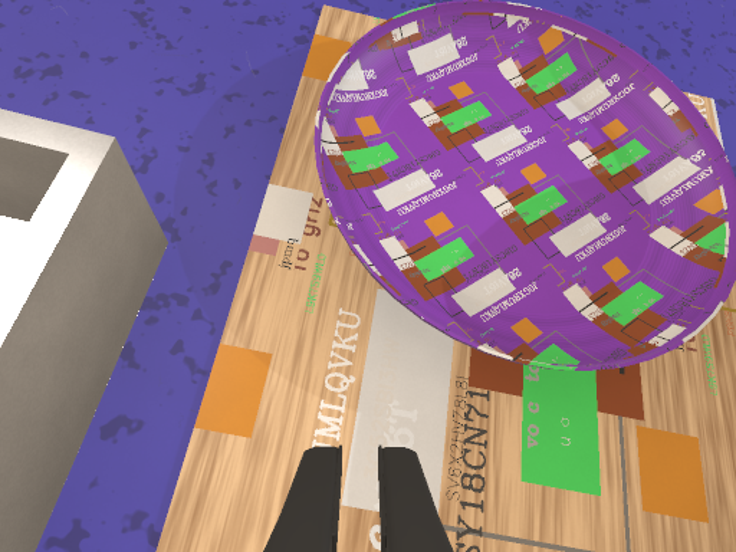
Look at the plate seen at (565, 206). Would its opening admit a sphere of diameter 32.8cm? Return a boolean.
false
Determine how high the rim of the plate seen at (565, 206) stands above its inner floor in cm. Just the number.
1.8
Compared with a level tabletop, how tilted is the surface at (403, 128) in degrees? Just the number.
0
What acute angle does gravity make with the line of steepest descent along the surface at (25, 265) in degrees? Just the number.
90
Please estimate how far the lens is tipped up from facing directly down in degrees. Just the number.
25
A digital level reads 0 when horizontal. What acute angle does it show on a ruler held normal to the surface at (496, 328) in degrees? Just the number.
63
